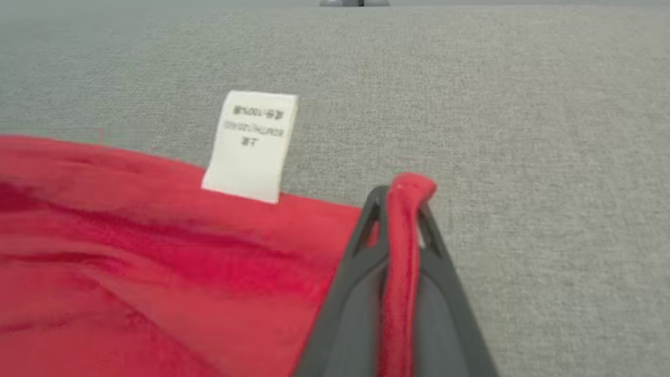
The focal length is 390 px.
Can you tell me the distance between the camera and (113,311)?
15.5 centimetres

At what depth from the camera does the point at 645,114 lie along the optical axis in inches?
6.95

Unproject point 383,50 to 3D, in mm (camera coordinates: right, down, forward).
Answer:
(32, -91, 250)

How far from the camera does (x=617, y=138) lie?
168 mm

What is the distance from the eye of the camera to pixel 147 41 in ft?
1.007

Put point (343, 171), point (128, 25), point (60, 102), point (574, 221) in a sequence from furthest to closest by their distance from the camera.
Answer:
point (128, 25), point (60, 102), point (343, 171), point (574, 221)

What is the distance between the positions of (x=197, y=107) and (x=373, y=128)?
0.340 ft

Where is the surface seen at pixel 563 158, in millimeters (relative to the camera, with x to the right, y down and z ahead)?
(107, -14, 166)

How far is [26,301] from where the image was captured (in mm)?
162

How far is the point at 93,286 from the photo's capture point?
0.161 metres

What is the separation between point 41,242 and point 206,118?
0.092 metres

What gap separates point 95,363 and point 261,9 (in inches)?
10.77

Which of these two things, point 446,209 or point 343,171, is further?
point 343,171

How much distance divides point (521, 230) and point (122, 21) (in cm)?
35.9

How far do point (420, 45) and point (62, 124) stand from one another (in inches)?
8.63

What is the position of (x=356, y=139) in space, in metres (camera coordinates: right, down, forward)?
(0.011, -0.025, 0.194)

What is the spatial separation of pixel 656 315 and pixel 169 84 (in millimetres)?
275

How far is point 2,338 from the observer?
6.12 inches

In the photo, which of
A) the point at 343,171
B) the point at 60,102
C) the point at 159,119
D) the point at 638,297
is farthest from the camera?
the point at 60,102

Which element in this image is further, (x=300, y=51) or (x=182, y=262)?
(x=300, y=51)

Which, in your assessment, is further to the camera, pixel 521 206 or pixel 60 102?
pixel 60 102

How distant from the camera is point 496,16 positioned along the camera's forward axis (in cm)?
27.2

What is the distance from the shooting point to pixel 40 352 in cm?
15.0
